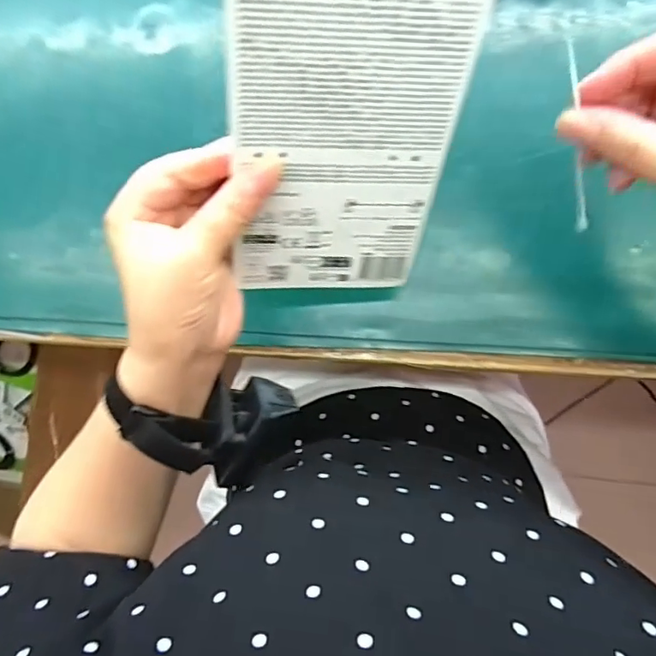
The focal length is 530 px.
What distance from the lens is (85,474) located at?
1.051 ft

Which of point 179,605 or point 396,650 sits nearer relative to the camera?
point 396,650

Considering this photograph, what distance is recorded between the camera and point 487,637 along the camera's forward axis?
0.221 meters

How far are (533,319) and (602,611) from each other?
0.575ft

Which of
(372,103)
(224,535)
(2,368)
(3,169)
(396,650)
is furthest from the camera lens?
(2,368)

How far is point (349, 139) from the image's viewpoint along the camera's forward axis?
245mm

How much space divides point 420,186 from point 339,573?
18.9 cm

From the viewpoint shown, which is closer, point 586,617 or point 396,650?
point 396,650

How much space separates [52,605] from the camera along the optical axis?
0.271m

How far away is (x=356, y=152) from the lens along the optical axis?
250mm

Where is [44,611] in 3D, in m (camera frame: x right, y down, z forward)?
(-0.147, 0.147, 0.265)

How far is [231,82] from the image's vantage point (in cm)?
21.8

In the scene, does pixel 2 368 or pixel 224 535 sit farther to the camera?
pixel 2 368

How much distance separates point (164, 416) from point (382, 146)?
0.176 meters

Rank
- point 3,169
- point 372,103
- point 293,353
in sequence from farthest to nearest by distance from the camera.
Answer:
point 3,169 → point 293,353 → point 372,103

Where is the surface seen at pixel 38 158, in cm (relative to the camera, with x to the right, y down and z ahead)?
(-24.3, -14.0, 44.2)

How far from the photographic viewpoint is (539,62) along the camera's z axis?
0.354 meters

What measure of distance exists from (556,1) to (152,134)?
292 mm

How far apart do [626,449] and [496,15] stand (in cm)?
49.8

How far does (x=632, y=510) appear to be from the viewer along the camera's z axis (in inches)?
24.25

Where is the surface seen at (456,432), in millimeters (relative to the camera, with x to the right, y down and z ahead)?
(105, 87, 441)

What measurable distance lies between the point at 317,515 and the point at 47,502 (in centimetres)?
17.7

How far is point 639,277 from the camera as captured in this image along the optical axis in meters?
0.360
